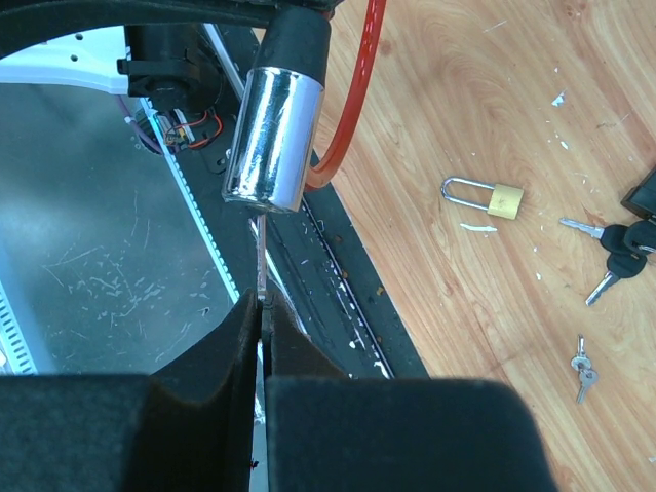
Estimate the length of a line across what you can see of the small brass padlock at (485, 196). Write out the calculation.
Physical size: about 7.2 cm
Opposite edges: (441, 187), (518, 204)
Size in pixels = sqrt((518 - 441)^2 + (204 - 187)^2) = 79 px
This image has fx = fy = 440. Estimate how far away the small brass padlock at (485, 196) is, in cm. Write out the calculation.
Depth = focal length * physical size / size in pixels = 440 * 7.2 / 79 = 40.1 cm
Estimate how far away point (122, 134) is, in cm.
56.9
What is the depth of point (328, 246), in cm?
50.6
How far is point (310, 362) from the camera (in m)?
0.087
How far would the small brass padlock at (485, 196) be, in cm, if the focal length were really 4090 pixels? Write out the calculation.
Depth = focal length * physical size / size in pixels = 4090 * 7.2 / 79 = 372.8 cm
